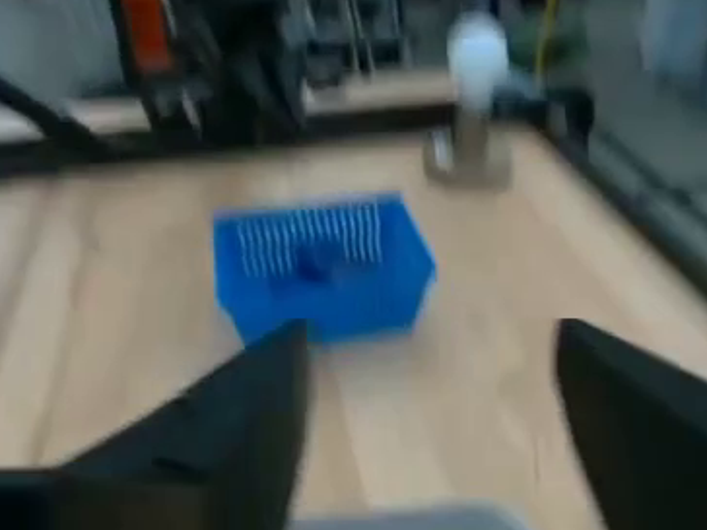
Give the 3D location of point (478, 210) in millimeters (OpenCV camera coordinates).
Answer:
(121, -53, 604)

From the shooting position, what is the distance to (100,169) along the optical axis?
67.8 cm

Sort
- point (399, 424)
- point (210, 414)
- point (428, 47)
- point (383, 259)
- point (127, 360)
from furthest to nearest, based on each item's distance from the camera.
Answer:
point (428, 47)
point (383, 259)
point (127, 360)
point (399, 424)
point (210, 414)

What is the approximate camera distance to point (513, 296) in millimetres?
504

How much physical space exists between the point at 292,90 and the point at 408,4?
2085 millimetres

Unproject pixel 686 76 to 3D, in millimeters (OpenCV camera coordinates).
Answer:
(1630, -922, 2974)

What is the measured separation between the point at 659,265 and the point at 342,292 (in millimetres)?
292

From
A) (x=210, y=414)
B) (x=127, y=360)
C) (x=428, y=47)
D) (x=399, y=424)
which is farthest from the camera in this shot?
(x=428, y=47)

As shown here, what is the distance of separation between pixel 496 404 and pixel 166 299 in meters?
0.27

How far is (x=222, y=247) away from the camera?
47.8cm

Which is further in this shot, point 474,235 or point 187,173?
point 187,173

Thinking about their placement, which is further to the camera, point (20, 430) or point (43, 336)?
point (43, 336)

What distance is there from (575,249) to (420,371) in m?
0.21

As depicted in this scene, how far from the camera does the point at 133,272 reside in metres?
0.54

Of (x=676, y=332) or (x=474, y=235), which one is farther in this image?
(x=474, y=235)

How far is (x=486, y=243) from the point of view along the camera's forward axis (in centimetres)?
56.0

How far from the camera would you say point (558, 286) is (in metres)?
0.51

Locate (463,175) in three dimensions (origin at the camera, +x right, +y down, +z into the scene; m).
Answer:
(0.112, -0.091, 0.633)

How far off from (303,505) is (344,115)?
0.49 meters

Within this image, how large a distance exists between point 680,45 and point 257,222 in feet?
10.20

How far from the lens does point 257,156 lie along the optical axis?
0.70 metres

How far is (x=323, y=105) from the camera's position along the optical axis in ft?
2.52

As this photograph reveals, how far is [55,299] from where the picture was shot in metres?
0.51
